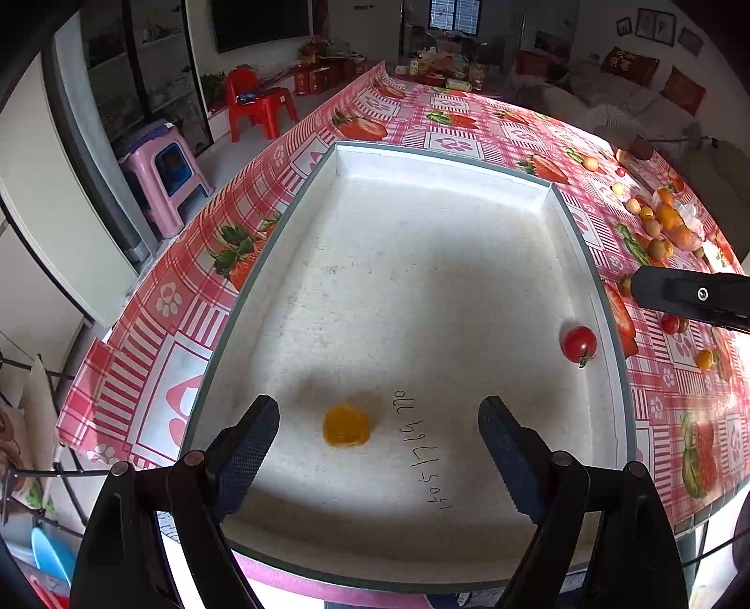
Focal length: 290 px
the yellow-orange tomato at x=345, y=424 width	0.021 m
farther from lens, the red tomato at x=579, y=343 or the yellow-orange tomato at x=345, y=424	The red tomato
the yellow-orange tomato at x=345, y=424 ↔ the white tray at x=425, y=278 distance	0.105 m
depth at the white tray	0.181 m
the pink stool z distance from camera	0.920 m
